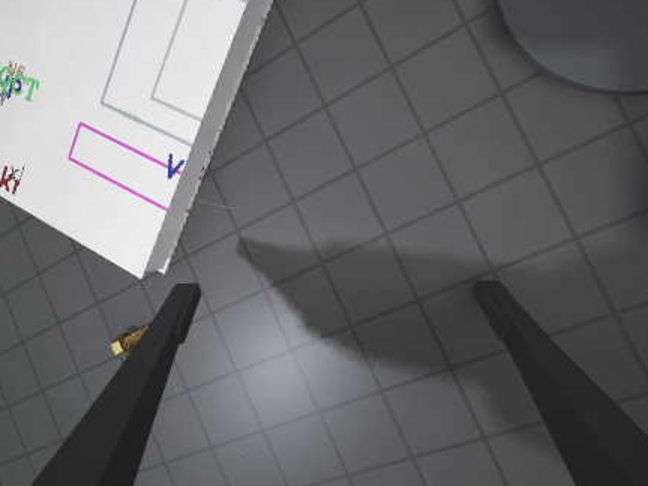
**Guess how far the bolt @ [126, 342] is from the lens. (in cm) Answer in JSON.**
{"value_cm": 14.5}

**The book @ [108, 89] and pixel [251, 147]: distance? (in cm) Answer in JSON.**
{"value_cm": 6.6}

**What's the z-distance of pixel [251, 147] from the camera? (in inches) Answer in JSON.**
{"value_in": 5.3}

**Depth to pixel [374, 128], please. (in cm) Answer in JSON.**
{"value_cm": 12.5}

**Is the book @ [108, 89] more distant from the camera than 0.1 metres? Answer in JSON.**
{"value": true}

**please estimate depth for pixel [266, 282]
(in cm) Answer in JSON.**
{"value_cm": 13.8}

